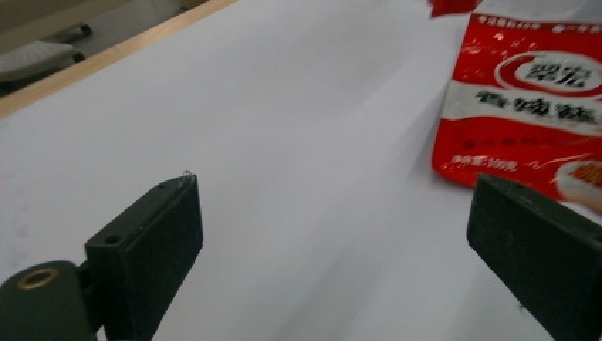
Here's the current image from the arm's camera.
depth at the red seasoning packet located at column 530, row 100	0.25 meters
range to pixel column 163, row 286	0.07 meters
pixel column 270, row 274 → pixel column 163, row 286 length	0.11 meters
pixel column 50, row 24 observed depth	1.09 meters
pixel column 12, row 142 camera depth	0.28 meters
